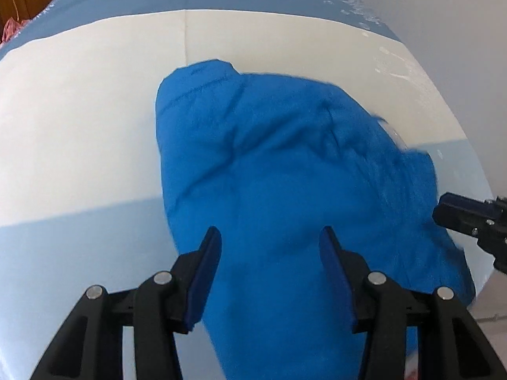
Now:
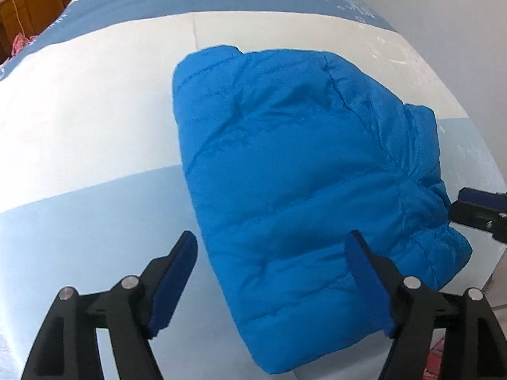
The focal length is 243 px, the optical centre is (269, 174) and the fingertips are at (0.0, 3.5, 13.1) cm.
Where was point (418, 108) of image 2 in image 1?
[417, 156]
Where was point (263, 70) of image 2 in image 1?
[259, 102]
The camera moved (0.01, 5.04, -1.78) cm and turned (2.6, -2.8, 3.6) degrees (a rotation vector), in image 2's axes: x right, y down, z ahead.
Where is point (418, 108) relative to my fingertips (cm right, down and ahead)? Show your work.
In image 1: (417, 156)
Lens distortion: too large to triangulate
Estimated depth ≈ 23.1 cm
Right of the camera ≈ 16.9 cm
Down from the camera ≈ -7.6 cm
Offset = (right, down, depth) - fingertips = (16.9, -7.6, 23.1) - (0.0, 3.5, 13.1) = (16.9, -11.1, 10.0) cm
Would the fingertips close on that exact spot? no
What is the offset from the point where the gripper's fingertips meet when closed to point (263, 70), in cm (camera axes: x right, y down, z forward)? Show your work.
In image 1: (259, 102)
Lens distortion: too large to triangulate
Estimated depth ≈ 22.0 cm
Right of the camera ≈ -0.6 cm
Down from the camera ≈ -10.1 cm
Offset = (right, down, depth) - fingertips = (-0.6, -10.1, 22.0) - (0.0, 3.5, 13.1) = (-0.6, -13.6, 8.9) cm
Would the fingertips close on that exact spot? no
